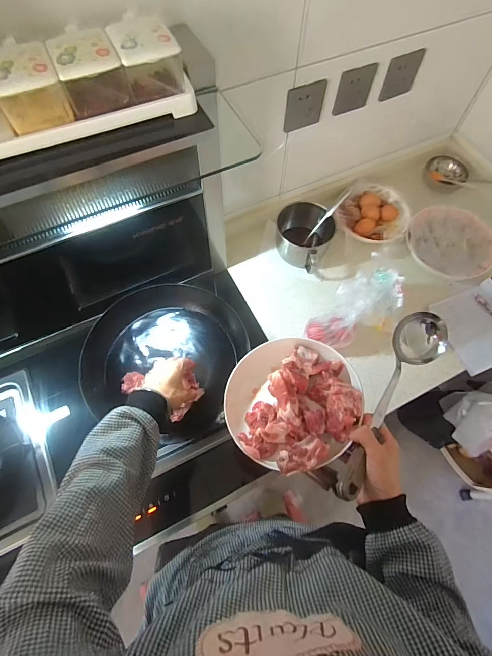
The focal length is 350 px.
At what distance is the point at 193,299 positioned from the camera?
746 millimetres

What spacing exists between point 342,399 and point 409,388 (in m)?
0.389

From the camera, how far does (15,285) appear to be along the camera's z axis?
80.7cm

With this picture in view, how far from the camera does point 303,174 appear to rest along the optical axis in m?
0.910

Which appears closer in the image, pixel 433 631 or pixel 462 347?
pixel 433 631

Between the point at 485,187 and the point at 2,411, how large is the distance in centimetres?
135.9

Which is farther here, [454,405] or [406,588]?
[454,405]

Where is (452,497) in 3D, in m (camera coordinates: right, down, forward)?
(0.857, 0.704, 1.435)

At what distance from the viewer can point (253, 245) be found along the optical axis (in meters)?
0.954

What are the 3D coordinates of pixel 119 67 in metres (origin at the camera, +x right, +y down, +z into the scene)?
(-0.146, -0.302, 0.400)

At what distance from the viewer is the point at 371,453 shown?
434 mm

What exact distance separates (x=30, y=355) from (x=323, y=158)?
2.923 feet

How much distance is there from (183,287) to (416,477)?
56.34 inches

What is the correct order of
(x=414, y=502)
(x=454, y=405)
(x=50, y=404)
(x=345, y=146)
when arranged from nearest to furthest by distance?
(x=50, y=404) → (x=345, y=146) → (x=454, y=405) → (x=414, y=502)

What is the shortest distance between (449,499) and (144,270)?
1.512 m

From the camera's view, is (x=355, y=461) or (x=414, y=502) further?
(x=414, y=502)

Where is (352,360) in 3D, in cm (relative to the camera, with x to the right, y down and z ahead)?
(24.5, 7.6, 79.7)

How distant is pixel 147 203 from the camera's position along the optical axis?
2.071 feet

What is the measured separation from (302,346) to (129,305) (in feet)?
1.322

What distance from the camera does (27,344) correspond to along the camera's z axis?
827 millimetres

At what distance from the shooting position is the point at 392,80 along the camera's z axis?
770 mm

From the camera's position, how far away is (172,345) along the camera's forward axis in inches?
29.40

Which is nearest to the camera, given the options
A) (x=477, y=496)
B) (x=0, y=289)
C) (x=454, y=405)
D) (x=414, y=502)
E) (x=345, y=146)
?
(x=0, y=289)
